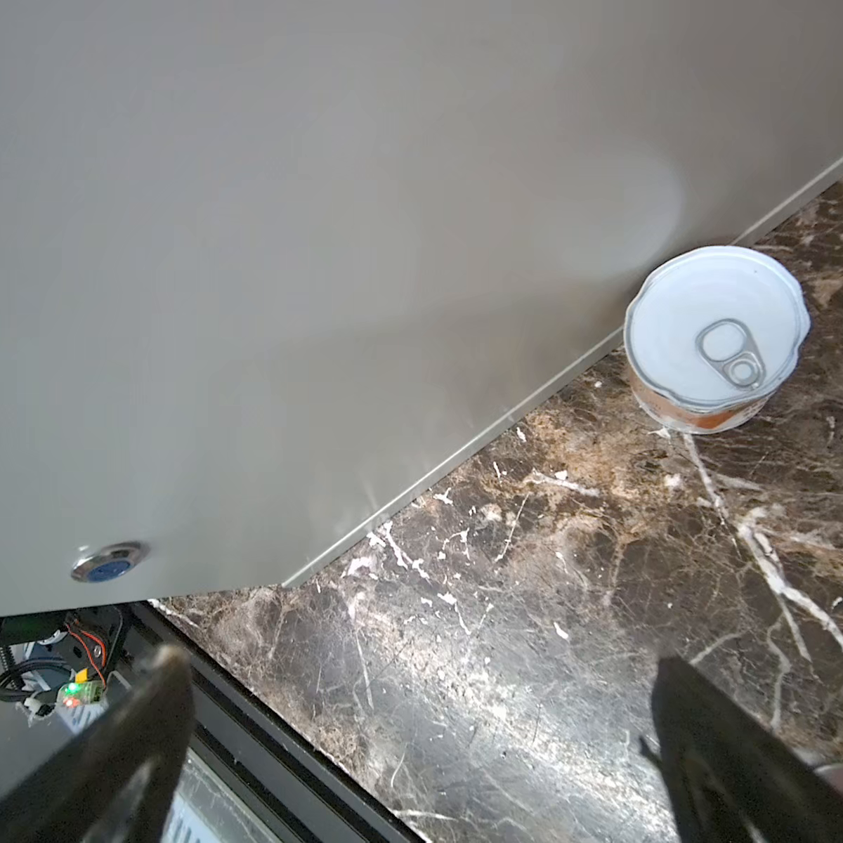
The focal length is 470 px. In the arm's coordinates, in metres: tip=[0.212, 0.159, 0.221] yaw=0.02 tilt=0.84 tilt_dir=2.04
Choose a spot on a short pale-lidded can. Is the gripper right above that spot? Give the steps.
Short pale-lidded can: at (719, 320)
Where the gripper would land: (575, 599)
Offset right in the image ≈ 0.084 m
Offset up in the image ≈ 0.121 m
Image right, in the arm's axes = (cos(yaw), sin(yaw)) = (cos(0.02), sin(0.02)) = (1.000, 0.020)
Image up, in the arm's axes = (-sin(yaw), cos(yaw)) = (-0.020, 1.000)
Move = offset right * image right + offset up * image up = 0.084 * (1.000, 0.020) + 0.121 * (-0.020, 1.000) = (0.082, 0.123) m
New position = tip + move = (0.212, 0.159) + (0.082, 0.123) = (0.294, 0.282) m
Length of the move = sqrt(0.082^2 + 0.123^2) = 0.148 m
Lined up (within 0.02 m)? 0.148 >= 0.02, so no
